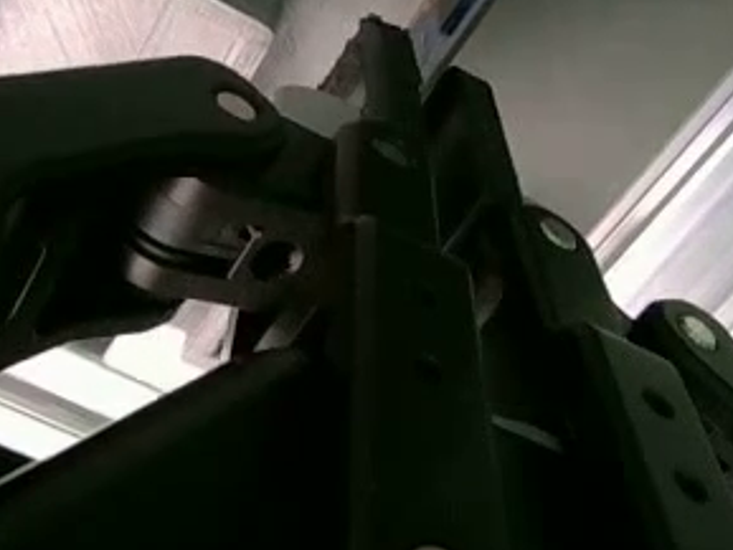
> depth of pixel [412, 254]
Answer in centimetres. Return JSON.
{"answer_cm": 10.0}
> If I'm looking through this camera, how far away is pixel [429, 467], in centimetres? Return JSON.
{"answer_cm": 7.8}
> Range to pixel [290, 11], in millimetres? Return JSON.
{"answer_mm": 169}
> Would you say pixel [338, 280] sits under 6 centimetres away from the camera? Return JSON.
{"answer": false}
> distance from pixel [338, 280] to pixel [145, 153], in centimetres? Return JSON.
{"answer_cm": 2.3}
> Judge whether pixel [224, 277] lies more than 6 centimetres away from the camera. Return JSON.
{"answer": true}
